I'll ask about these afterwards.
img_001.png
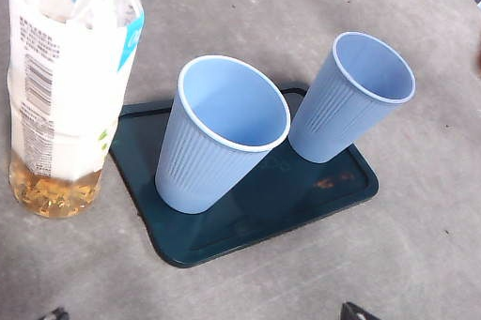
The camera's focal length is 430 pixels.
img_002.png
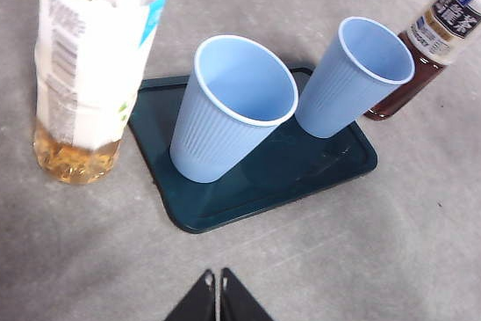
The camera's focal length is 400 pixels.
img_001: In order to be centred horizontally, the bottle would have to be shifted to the right.
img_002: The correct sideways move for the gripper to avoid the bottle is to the left.
